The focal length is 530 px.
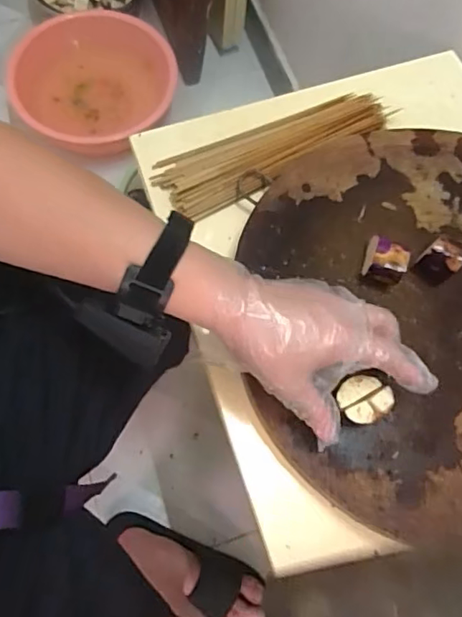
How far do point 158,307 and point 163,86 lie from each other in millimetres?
881

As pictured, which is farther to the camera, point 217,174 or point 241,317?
point 217,174

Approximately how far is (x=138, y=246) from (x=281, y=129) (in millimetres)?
284

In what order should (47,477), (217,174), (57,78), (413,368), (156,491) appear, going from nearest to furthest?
(413,368) → (47,477) → (217,174) → (156,491) → (57,78)

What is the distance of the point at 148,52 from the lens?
42.90 inches

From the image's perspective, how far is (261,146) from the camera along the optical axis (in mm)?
554

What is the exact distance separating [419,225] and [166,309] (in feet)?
0.900

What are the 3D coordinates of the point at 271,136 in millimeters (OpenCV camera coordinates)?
(44, -188, 561)

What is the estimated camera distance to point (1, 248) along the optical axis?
0.357 meters

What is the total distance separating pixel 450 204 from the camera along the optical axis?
52.9 centimetres

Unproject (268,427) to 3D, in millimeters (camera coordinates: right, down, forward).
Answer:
(29, 93, 461)

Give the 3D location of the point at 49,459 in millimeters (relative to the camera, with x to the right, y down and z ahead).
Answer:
(-157, 125, 471)

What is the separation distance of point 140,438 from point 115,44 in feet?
2.649

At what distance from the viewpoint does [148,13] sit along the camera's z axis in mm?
1145

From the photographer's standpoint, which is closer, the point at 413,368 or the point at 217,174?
the point at 413,368

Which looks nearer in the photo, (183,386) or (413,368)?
(413,368)

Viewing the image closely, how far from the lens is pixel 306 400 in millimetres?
402

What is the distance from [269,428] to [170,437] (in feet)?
1.816

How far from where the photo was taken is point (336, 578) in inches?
13.47

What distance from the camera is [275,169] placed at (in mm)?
538

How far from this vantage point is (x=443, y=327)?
49.2 cm

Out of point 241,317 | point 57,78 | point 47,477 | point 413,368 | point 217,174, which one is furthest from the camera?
point 57,78

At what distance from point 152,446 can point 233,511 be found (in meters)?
0.170
